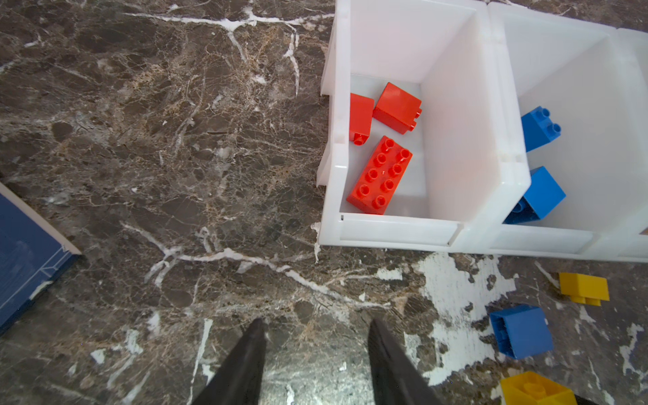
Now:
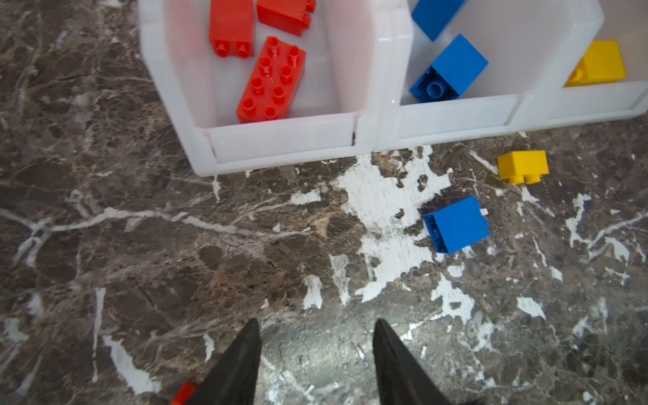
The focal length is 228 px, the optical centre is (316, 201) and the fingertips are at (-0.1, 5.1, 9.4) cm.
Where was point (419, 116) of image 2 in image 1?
[510, 234]
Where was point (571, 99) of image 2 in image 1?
[643, 244]
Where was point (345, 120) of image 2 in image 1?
[451, 227]
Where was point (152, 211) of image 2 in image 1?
[262, 259]
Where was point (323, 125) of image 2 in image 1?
[432, 227]
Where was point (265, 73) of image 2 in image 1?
[379, 166]
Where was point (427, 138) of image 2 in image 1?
[511, 251]
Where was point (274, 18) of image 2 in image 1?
[387, 118]
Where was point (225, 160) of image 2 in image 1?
[346, 238]
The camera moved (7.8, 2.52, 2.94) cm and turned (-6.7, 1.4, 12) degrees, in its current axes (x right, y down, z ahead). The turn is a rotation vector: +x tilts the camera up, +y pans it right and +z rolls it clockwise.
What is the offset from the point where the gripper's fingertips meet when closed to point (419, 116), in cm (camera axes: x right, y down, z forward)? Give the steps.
Same point in image 1: (510, 234)
Lens distortion: small
With the camera's turn undone = (510, 234) rotated by (6.7, -1.4, -12) degrees = (500, 167)
Disparity in x = 500 - 419 = 81 px
Pixels from centre = 500 - 316 = 184 px
Depth = (focal length * move right - pixels from centre * move ahead) / disparity = (228 * 7.8 - 184 * 2.94) / 81 = (1778.4 - 540.96) / 81 = 1237.44 / 81 = 15.3 cm
Right of the camera ~ 6.9 cm
Down from the camera ~ -5.4 cm
Offset = (right, down, depth) - fingertips = (6.9, -5.4, 15.3) - (-0.1, 5.1, 9.4) = (7.0, -10.5, 5.9) cm
Between the fingers? no
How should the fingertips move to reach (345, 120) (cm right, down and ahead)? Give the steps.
Same point in image 1: (451, 227)
Lens distortion: small
With the camera's turn undone = (451, 227) rotated by (6.7, -1.4, -12) degrees = (443, 173)
Disparity in x = 443 - 345 = 98 px
Pixels from centre = 443 - 316 = 127 px
Depth = (focal length * move right - pixels from centre * move ahead) / disparity = (228 * 7.8 - 127 * 2.94) / 98 = (1778.4 - 373.38) / 98 = 1405.02 / 98 = 14.3 cm
Right of the camera ~ 1.9 cm
Down from the camera ~ -4.8 cm
Offset = (right, down, depth) - fingertips = (1.9, -4.8, 14.3) - (-0.1, 5.1, 9.4) = (2.0, -9.9, 4.9) cm
Between the fingers? no
